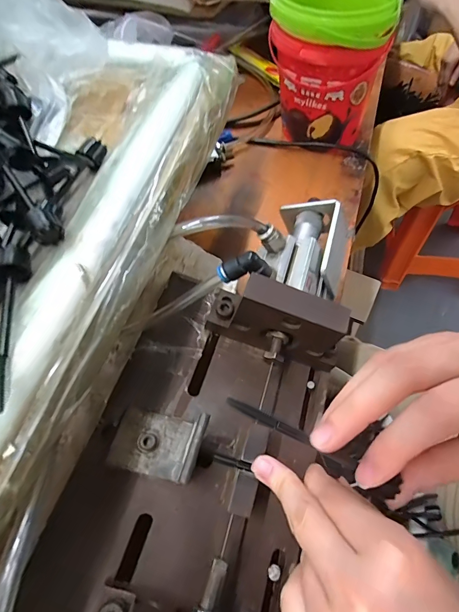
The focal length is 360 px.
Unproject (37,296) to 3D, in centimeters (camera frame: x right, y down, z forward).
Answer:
(-8.8, -0.6, 18.5)

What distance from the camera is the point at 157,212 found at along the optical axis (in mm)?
226

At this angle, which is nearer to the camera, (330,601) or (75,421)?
(330,601)

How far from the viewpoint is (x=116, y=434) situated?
0.786 feet

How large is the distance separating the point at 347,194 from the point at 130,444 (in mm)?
344

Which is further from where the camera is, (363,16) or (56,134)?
(363,16)

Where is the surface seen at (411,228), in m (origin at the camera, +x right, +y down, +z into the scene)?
(0.548, -0.235, 0.981)

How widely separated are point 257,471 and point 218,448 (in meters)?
0.04

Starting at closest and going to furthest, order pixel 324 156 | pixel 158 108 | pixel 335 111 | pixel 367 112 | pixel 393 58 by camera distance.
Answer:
pixel 158 108 < pixel 335 111 < pixel 324 156 < pixel 367 112 < pixel 393 58

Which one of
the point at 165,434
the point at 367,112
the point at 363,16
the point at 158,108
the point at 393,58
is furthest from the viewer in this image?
the point at 393,58

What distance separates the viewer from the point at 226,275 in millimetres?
235

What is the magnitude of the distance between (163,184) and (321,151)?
29.6 cm

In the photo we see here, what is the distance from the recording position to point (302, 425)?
0.26 meters

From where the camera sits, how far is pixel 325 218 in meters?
0.30

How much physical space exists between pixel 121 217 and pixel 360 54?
314 millimetres

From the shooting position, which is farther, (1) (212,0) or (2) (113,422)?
(1) (212,0)

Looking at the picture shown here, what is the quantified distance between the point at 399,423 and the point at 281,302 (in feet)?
0.33

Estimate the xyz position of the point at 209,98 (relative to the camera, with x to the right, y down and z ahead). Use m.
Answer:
(-0.013, -0.165, 0.279)

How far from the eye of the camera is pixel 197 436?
200mm

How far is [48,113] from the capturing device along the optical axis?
268 mm

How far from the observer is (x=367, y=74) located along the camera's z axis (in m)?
0.37

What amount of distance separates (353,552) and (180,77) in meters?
0.33

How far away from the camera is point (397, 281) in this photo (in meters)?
1.11
